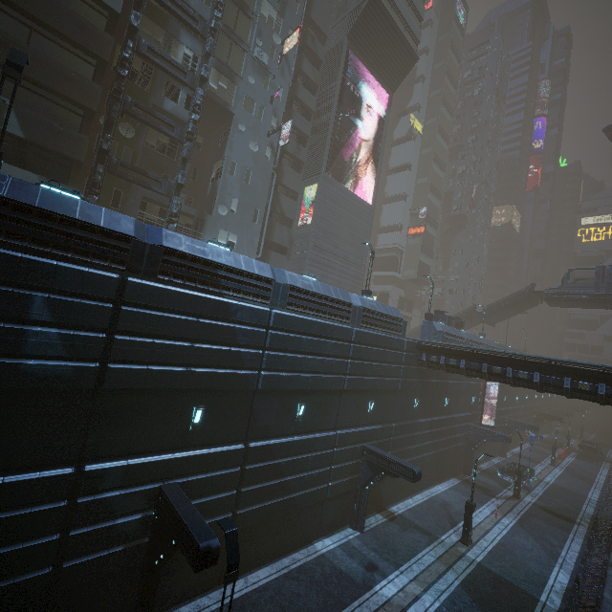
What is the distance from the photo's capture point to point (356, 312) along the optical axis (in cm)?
1856

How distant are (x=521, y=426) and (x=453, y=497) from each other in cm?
1907

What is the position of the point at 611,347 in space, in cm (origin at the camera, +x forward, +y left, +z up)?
(7931, -7919, -1078)

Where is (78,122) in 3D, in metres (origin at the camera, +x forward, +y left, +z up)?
(16.73, 12.42, 10.01)

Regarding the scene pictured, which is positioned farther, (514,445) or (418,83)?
(418,83)

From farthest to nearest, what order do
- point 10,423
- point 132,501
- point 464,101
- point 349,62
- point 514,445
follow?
point 464,101 > point 349,62 > point 514,445 > point 132,501 > point 10,423

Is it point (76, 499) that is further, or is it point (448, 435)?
point (448, 435)

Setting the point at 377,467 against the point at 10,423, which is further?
the point at 377,467

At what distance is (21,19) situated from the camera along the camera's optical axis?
1503 cm

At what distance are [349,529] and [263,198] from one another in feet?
85.4

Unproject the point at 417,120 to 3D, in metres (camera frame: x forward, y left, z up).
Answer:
(58.56, -21.32, 35.41)

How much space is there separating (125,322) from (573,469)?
5306 centimetres

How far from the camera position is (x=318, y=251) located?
31.0 meters

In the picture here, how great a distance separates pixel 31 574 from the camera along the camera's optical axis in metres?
8.70

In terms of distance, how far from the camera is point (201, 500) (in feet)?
39.4

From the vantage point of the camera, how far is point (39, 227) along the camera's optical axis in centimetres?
892

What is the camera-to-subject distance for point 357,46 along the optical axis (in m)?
33.0

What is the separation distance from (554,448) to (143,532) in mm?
47525

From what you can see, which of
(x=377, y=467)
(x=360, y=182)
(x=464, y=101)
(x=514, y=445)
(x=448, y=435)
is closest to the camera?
(x=377, y=467)

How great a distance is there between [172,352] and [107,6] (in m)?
20.4

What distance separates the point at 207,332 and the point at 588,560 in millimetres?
27146

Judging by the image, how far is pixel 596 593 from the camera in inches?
612

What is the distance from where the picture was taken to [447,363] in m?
21.4
